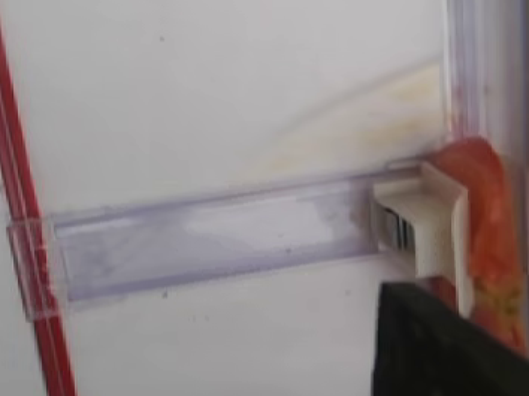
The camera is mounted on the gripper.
Compared with the jaws, the white holder near (423, 230) is off to the right.
Seen from the wrist camera, the tomato slices near (489, 236) is offset from the fingertips by nine centimetres to the right.
Measured along the approach axis, the fingertips are short of the tomato slices near (489, 236) by ten centimetres.
Looking down the gripper's axis, the fingertips are behind the white holder near (423, 230) by eleven centimetres.
